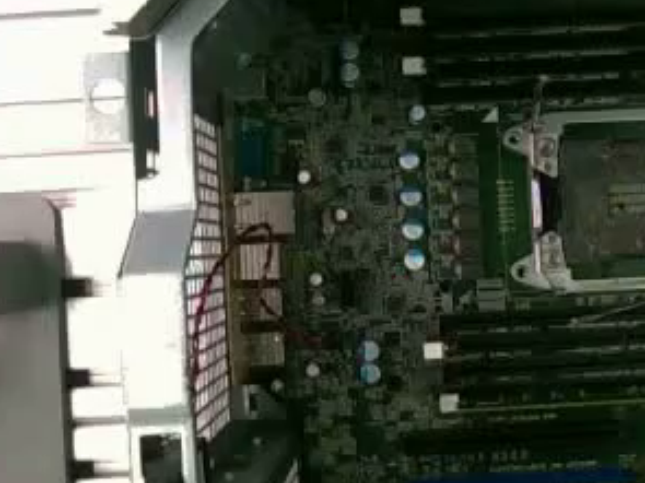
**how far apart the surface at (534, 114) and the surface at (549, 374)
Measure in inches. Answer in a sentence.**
The segment joining the surface at (534, 114) and the surface at (549, 374) has a length of 4.3 inches.

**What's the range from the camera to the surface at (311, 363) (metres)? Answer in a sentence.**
From the viewpoint of this photo, the surface at (311, 363) is 0.354 metres away.

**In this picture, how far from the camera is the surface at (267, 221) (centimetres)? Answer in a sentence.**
In this image, the depth of the surface at (267, 221) is roughly 33.7 centimetres.

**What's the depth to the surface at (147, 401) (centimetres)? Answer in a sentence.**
The range from the camera to the surface at (147, 401) is 21.8 centimetres.

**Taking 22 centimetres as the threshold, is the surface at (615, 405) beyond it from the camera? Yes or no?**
Yes

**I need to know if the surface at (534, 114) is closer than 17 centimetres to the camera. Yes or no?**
No

